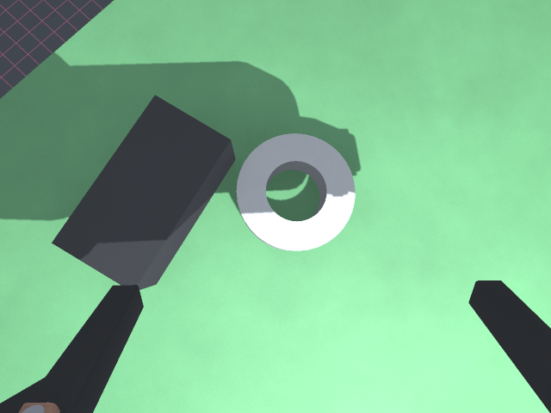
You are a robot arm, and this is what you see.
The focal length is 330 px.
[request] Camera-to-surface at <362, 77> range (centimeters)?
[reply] roughly 20.4cm
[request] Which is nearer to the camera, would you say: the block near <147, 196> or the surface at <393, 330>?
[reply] the block near <147, 196>
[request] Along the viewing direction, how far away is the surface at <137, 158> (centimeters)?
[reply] roughly 15.5cm
